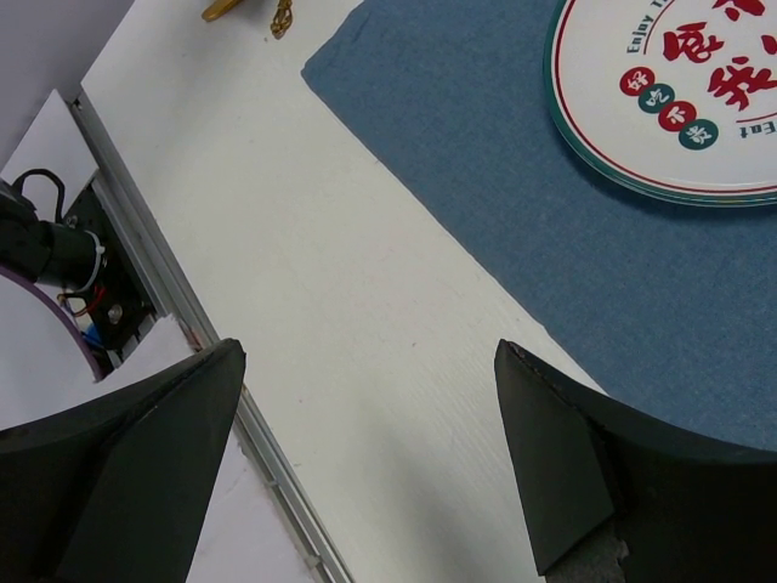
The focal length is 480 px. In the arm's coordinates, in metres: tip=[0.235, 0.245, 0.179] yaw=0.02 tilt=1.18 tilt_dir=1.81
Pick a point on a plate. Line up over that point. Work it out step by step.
Plate: pixel (662, 85)
Spot straight below the gripper: (503, 383)
Gap right in the picture: about 0.104 m
Gap up in the picture: about 0.169 m
Picture right, in the arm's axes = (cos(yaw), sin(yaw)) = (cos(0.02), sin(0.02)) = (1.000, 0.020)
Picture up, in the arm's axes = (-sin(yaw), cos(yaw)) = (-0.020, 1.000)
Move = gap right * picture right + gap up * picture up = 0.104 * (1.000, 0.020) + 0.169 * (-0.020, 1.000) = (0.101, 0.171) m
Goal = tip + move = (0.235, 0.245) + (0.101, 0.171) = (0.336, 0.416) m
Length of the move = sqrt(0.101^2 + 0.171^2) = 0.199 m
Lined up to begin with (within 0.02 m)? 0.199 >= 0.02, so no
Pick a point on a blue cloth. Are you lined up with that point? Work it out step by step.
Blue cloth: pixel (653, 290)
Spot straight below the gripper: (503, 383)
Gap right in the picture: about 0.087 m
Gap up in the picture: about 0.049 m
Picture right, in the arm's axes = (cos(yaw), sin(yaw)) = (cos(0.02), sin(0.02)) = (1.000, 0.020)
Picture up, in the arm's axes = (-sin(yaw), cos(yaw)) = (-0.020, 1.000)
Move = gap right * picture right + gap up * picture up = 0.087 * (1.000, 0.020) + 0.049 * (-0.020, 1.000) = (0.086, 0.051) m
Goal = tip + move = (0.235, 0.245) + (0.086, 0.051) = (0.321, 0.296) m
Length of the move = sqrt(0.086^2 + 0.051^2) = 0.100 m
Lined up (within 0.02 m)? 0.100 >= 0.02, so no
